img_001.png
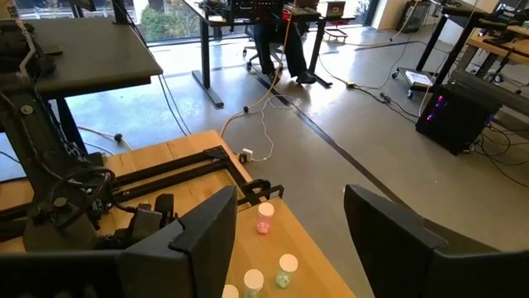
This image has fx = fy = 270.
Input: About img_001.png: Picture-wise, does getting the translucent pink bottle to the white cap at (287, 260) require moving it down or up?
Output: down
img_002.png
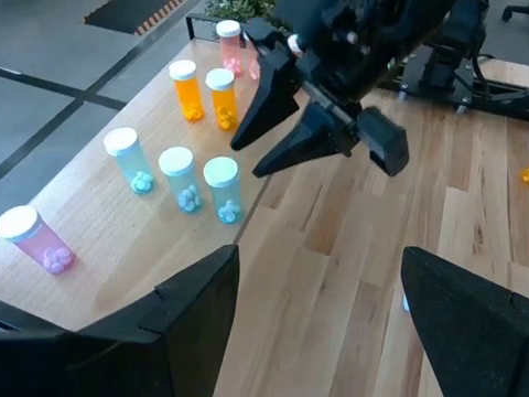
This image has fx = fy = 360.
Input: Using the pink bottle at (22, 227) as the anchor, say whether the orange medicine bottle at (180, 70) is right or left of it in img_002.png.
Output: right
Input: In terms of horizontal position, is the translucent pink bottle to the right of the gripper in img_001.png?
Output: No.
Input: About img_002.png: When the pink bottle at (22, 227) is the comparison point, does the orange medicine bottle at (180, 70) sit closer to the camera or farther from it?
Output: farther
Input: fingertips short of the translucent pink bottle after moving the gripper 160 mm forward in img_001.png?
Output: Yes.
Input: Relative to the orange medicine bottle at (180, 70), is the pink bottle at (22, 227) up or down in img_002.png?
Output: down
